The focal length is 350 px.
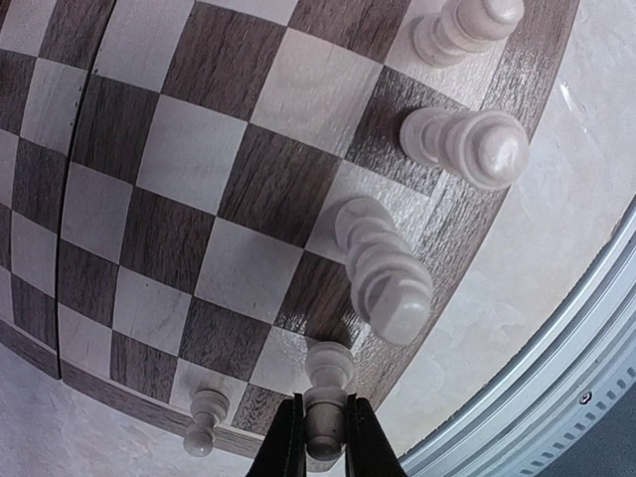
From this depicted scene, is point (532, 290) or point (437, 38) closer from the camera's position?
point (437, 38)

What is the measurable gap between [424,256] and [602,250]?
0.371 ft

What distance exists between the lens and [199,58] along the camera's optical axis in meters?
0.090

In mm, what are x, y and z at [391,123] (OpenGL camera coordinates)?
(21, 34, -98)

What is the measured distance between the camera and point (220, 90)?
9.4 cm

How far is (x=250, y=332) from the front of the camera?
0.121 meters

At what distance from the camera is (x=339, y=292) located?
0.381 feet

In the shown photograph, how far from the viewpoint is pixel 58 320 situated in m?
0.121

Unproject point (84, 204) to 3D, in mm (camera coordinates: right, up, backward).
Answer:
(-82, 12, -104)

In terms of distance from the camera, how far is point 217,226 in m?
0.108

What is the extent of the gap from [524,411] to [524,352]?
5.1cm

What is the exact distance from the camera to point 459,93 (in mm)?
95

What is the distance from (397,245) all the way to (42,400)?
0.262m

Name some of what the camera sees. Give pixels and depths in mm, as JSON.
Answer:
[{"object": "aluminium rail", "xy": [556, 378], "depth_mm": 164}, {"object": "small pawn", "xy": [200, 422], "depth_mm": 118}]

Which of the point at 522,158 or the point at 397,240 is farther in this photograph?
the point at 397,240

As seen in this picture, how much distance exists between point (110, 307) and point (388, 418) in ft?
0.481

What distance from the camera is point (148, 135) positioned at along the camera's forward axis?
0.097 meters
